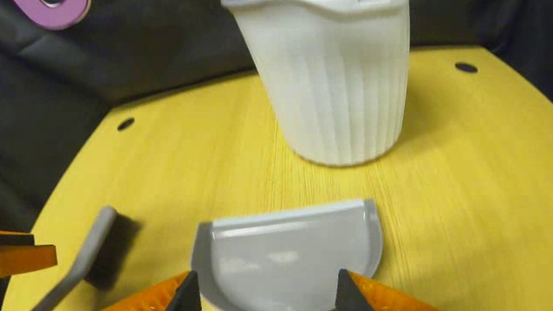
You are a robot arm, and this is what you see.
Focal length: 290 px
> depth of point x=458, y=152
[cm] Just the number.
34.2
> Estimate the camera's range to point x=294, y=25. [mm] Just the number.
229
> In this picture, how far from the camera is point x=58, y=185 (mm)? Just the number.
526
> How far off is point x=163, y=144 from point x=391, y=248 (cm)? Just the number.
46.9
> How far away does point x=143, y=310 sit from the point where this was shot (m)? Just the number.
0.089
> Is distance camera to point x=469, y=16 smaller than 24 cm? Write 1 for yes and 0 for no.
0
